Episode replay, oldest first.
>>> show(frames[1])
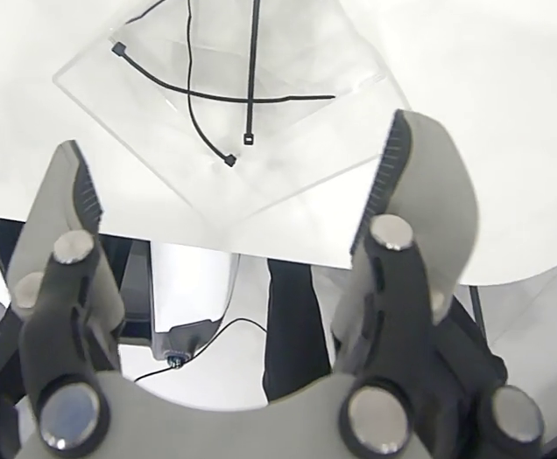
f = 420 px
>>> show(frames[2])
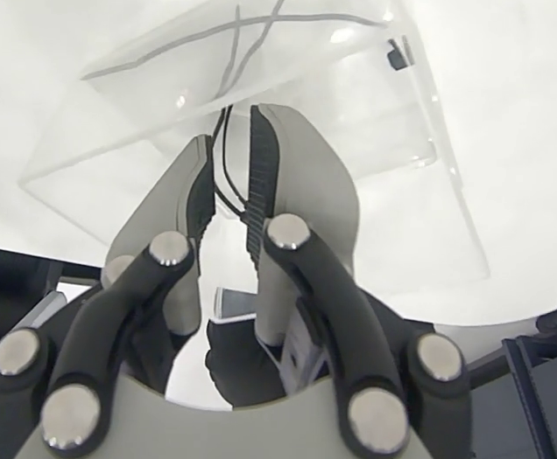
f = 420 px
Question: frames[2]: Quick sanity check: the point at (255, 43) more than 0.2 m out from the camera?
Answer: No

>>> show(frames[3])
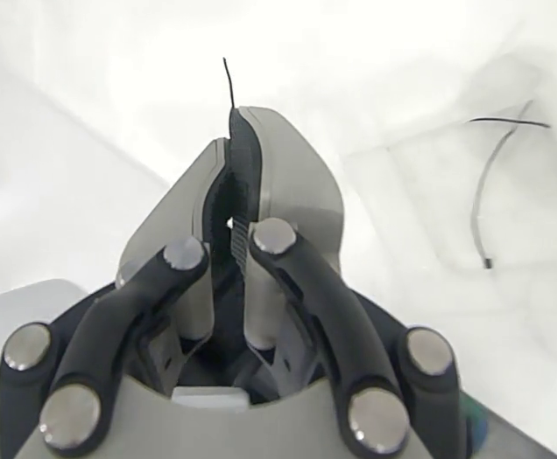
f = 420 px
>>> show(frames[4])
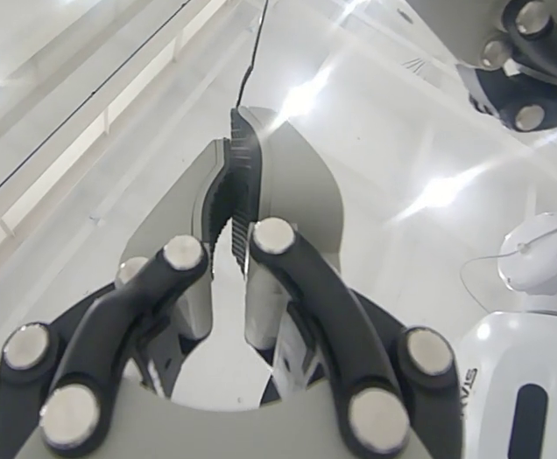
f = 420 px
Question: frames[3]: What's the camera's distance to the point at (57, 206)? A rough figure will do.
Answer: 1.89 m or so.

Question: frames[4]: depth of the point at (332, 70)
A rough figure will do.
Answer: Around 4.07 m.

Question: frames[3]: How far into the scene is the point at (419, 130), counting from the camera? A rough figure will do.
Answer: Estimated at 0.23 m.

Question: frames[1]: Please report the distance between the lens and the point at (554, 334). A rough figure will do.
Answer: I'd estimate 1.55 m.

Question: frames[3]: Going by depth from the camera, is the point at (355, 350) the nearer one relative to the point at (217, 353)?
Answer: Yes

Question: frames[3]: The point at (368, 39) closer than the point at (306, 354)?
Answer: No

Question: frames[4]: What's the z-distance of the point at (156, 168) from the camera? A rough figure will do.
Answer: That's 3.53 m.

